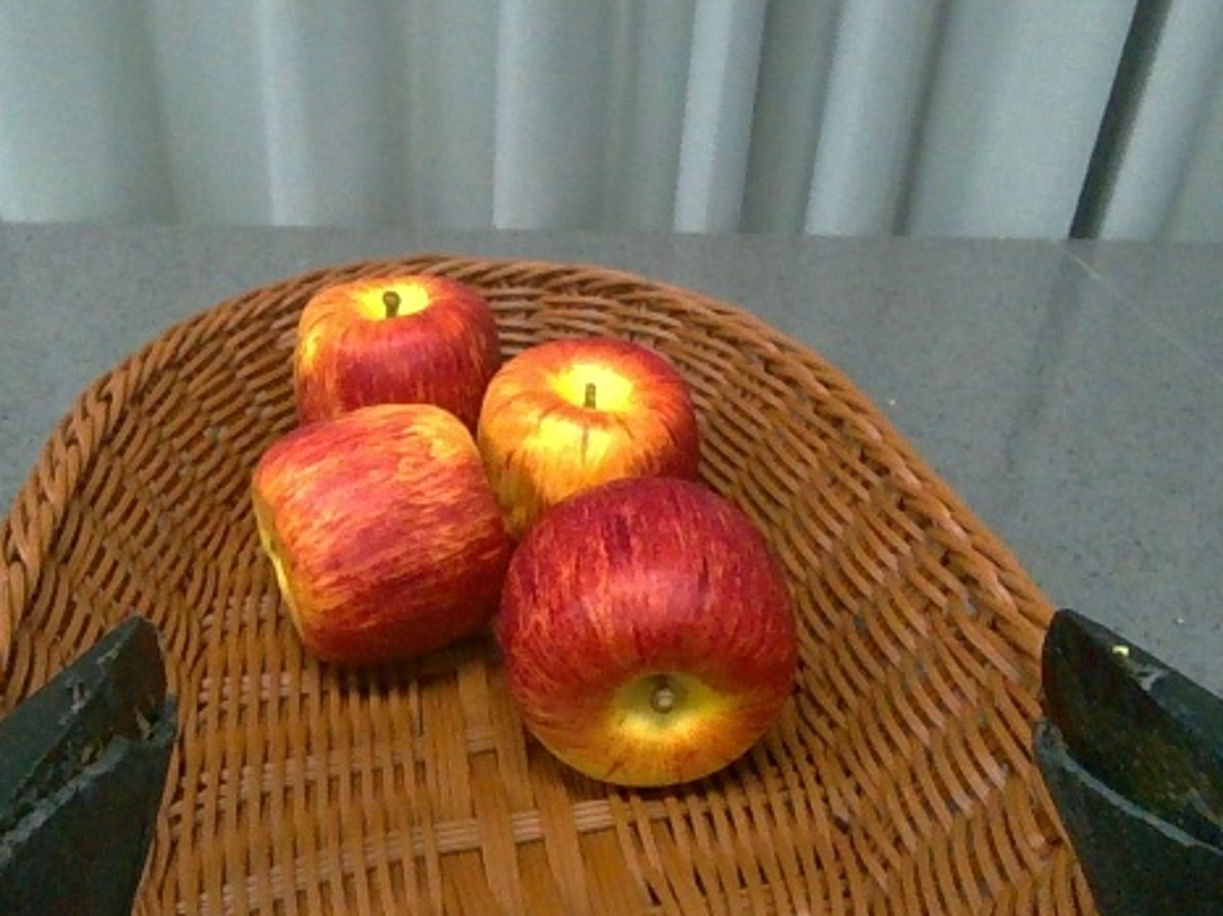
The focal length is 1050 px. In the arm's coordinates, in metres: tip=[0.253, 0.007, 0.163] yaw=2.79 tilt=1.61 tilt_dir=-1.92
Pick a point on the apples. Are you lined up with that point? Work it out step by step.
Apples: at (652, 623)
Going straight down, the gripper lands: below the picture
Gap right in the picture ≈ 0.027 m
Gap up in the picture ≈ 0.095 m
Picture right, in the arm's axes = (cos(yaw), sin(yaw)) = (cos(2.79), sin(2.79)) = (-0.939, 0.344)
Picture up, in the arm's axes = (-sin(yaw), cos(yaw)) = (-0.344, -0.939)
Move = gap right · picture right + gap up · picture up = 0.027 · (-0.939, 0.344) + 0.095 · (-0.344, -0.939) = (-0.058, -0.080) m
New position = tip + move = (0.253, 0.007) + (-0.058, -0.080) = (0.195, -0.073) m
Distance to move = √((-0.058)² + (-0.080)²) = 0.099 m
Lined up (within 0.02 m)? 0.099 ≥ 0.02, so no
